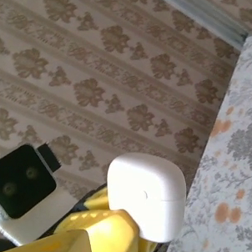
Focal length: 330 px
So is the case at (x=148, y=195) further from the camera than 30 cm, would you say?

No.

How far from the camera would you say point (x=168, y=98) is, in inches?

32.1

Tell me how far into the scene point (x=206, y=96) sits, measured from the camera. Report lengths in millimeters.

848

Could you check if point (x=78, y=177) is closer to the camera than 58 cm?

No.

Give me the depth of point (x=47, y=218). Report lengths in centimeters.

24.6

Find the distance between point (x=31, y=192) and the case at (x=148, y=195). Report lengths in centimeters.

10.6

